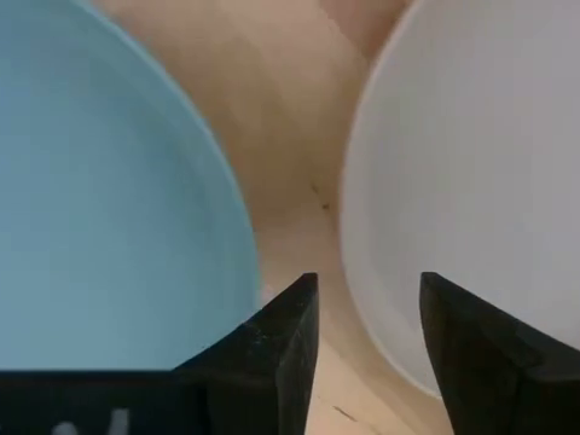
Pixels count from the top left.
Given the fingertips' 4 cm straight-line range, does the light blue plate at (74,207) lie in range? no
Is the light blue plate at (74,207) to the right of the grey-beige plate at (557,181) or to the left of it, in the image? left
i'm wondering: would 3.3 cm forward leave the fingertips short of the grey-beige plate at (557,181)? yes
